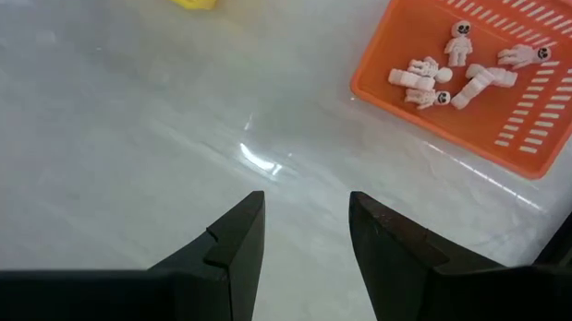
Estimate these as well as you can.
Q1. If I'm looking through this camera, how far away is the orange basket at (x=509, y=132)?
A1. 0.245 metres

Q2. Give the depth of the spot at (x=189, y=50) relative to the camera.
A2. 0.264 metres

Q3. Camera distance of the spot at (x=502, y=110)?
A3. 0.252 metres

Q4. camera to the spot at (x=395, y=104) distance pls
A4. 0.257 metres

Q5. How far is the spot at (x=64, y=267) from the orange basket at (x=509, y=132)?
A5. 0.440 metres

